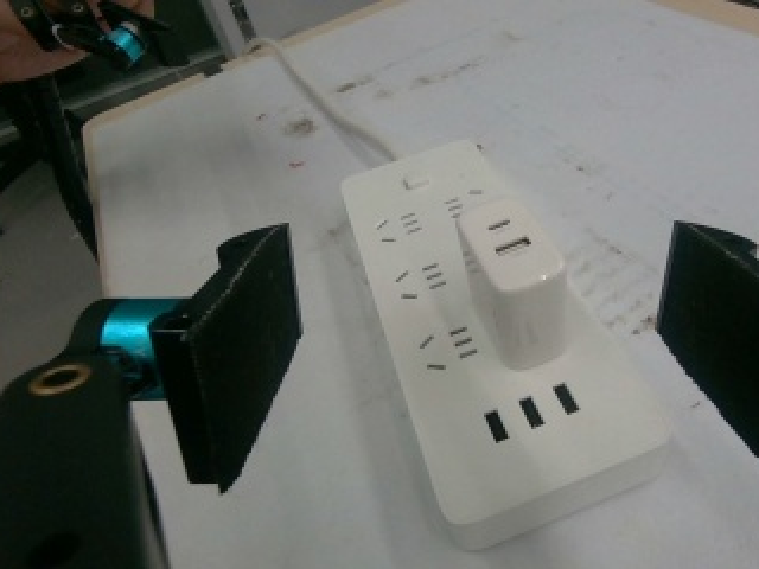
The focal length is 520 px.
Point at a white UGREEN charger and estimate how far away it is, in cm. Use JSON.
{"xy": [513, 259], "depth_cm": 17.6}
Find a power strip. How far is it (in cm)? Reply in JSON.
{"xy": [541, 437], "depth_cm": 18.2}
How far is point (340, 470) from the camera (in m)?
0.22
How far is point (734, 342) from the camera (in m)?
0.09
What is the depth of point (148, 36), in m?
0.27
